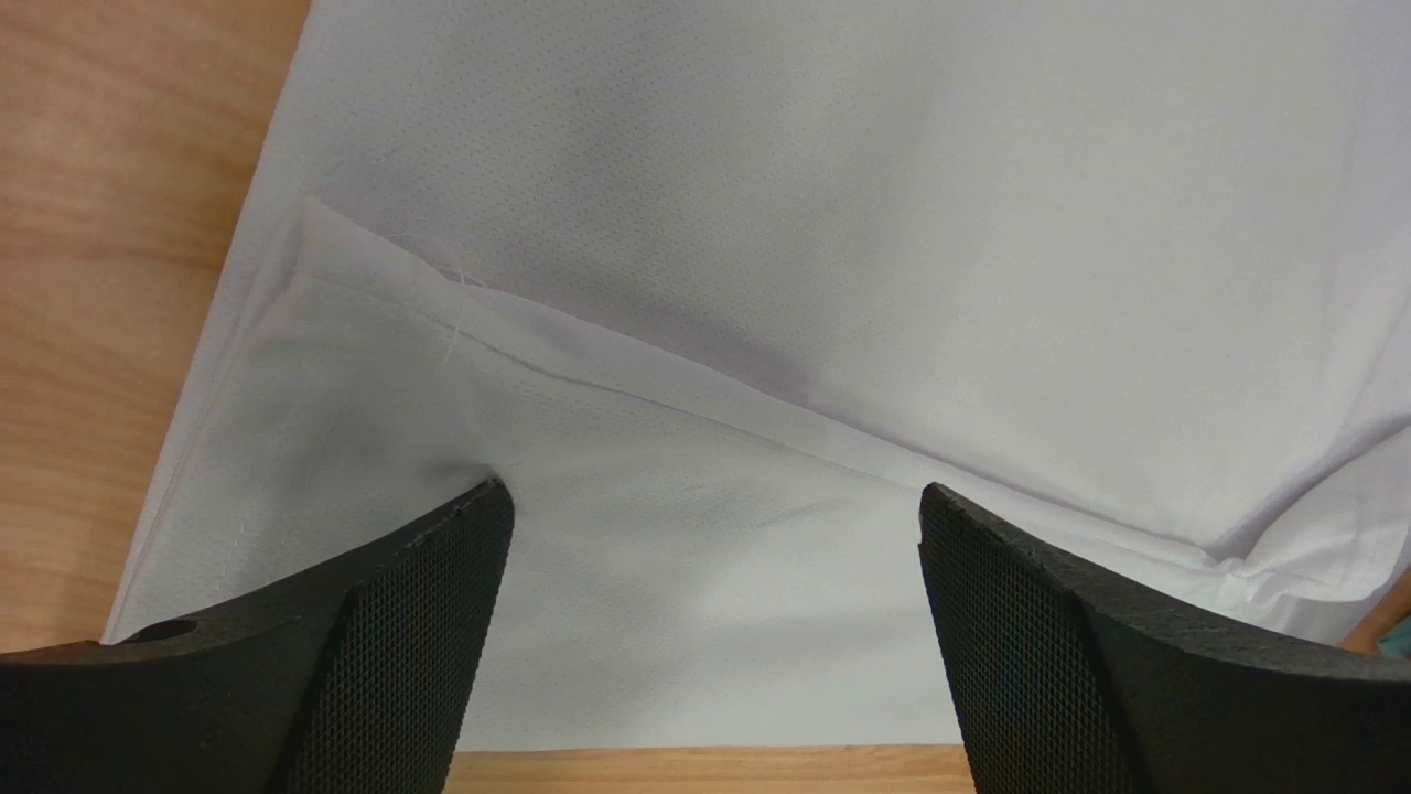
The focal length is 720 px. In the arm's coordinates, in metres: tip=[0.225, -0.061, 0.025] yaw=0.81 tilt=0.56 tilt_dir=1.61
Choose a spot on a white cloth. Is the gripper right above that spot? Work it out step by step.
White cloth: pixel (977, 246)
Going straight down, the gripper lands at: (675, 445)
Gap right in the image ≈ 0.081 m
Gap up in the image ≈ 0.038 m
Image right, in the arm's axes = (cos(yaw), sin(yaw)) = (cos(0.81), sin(0.81)) = (0.689, 0.724)
Image up, in the arm's axes = (-sin(yaw), cos(yaw)) = (-0.724, 0.689)
Move = gap right × image right + gap up × image up = 0.081 × (0.689, 0.724) + 0.038 × (-0.724, 0.689) = (0.028, 0.085) m
Goal = tip + move = (0.225, -0.061) + (0.028, 0.085) = (0.253, 0.024) m
Distance to move = √(0.028² + 0.085²) = 0.089 m
Lined up (within 0.02 m)? 0.089 ≥ 0.02, so no
